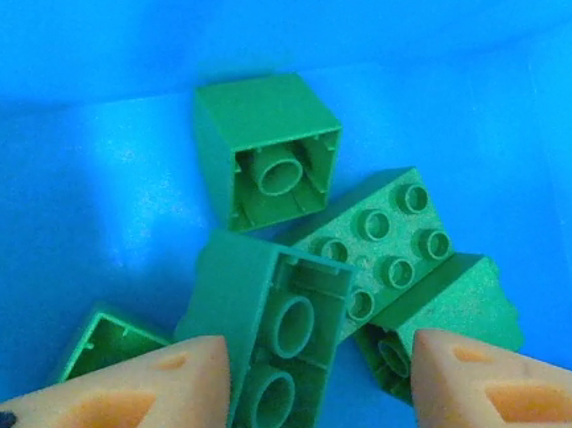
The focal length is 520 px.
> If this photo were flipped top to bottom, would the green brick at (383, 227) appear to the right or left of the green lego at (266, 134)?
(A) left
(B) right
(B)
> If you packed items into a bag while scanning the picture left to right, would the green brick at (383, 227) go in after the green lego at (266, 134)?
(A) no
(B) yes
(B)
